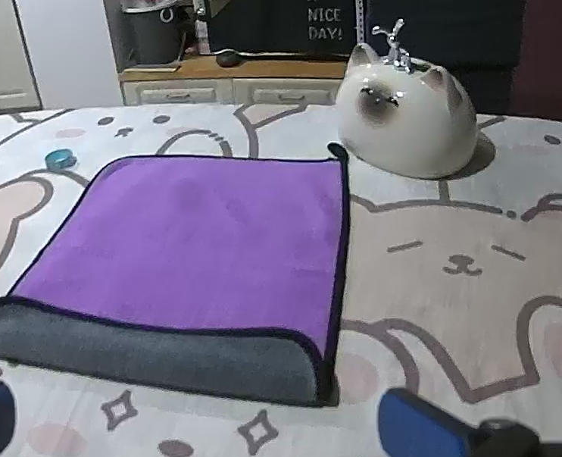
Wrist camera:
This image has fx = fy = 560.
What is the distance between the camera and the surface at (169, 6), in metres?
2.266 metres from the camera.

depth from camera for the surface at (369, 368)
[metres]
Roughly 0.409 metres.

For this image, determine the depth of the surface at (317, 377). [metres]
About 0.381 metres from the camera.

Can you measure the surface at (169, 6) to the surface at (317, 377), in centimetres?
I get 221.9 centimetres.

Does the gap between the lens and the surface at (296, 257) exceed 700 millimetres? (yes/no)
No.

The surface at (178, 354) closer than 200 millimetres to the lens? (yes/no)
No.

